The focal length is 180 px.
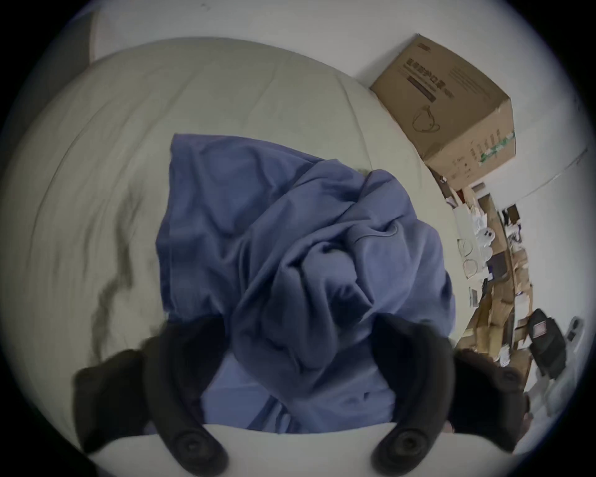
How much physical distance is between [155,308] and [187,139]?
0.16 metres

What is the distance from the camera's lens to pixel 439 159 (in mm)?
502

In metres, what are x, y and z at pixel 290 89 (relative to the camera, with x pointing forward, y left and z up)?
(0.272, 0.016, 0.301)

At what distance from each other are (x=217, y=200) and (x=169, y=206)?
0.04 metres

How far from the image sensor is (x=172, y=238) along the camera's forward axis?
120 mm

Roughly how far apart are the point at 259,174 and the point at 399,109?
84.0 centimetres

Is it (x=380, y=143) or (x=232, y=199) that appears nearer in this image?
(x=232, y=199)

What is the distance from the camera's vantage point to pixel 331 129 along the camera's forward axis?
0.876 ft

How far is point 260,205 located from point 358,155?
8.18 inches

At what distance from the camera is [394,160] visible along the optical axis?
13.76 inches

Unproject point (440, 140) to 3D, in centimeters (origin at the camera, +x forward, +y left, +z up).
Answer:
(44.9, -53.1, 37.1)

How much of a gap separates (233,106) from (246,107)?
0.02 meters

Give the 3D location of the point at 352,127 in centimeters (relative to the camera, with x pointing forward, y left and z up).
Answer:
(31.1, -11.2, 23.3)

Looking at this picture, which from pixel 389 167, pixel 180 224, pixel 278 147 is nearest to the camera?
pixel 180 224

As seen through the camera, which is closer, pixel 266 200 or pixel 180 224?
pixel 180 224

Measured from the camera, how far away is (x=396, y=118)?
1.979 feet

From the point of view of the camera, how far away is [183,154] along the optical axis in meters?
0.14

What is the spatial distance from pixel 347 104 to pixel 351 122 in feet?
0.37

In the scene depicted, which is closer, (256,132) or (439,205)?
(256,132)

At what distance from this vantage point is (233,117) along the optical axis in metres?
0.18

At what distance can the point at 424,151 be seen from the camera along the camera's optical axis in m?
0.52

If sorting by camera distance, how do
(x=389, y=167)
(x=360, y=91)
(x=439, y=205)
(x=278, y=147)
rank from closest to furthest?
(x=278, y=147) → (x=389, y=167) → (x=439, y=205) → (x=360, y=91)

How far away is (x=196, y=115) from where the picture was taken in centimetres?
16.1
